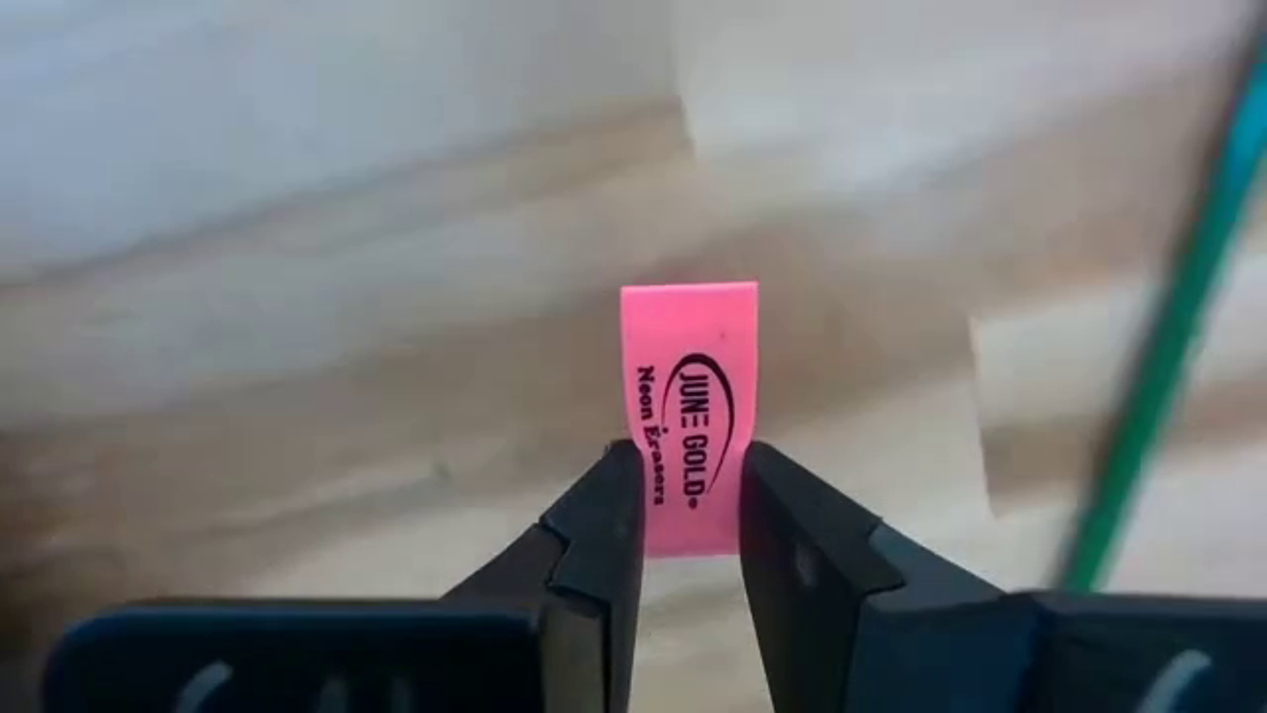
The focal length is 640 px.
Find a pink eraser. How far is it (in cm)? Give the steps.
Pixel: (687, 323)
Opposite edges: (689, 286), (689, 555)
Apparent size = 555 - 286 = 269 px
Real size: about 4.3 cm
Depth = focal length * real size / apparent size = 640 * 4.3 / 269 = 10.2 cm
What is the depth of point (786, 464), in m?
0.096
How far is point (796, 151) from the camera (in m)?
0.118
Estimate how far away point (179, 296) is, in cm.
11.8
